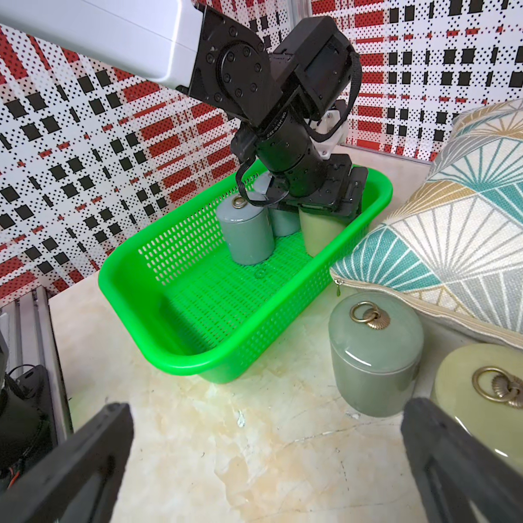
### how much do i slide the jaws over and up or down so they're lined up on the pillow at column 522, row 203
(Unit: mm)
right: 208 mm and up: 19 mm

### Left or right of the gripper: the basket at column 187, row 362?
left

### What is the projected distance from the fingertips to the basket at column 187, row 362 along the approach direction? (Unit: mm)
about 129 mm

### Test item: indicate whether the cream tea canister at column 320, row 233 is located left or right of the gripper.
right

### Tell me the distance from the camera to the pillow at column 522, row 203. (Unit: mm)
about 235 mm

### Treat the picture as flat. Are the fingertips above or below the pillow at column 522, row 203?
below

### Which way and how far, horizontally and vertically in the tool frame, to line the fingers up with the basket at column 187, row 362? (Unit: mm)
left: 67 mm and down: 105 mm

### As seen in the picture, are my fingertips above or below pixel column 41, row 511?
above

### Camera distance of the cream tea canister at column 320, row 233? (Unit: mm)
about 422 mm

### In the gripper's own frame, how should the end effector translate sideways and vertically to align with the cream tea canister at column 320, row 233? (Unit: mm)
right: 81 mm and down: 72 mm

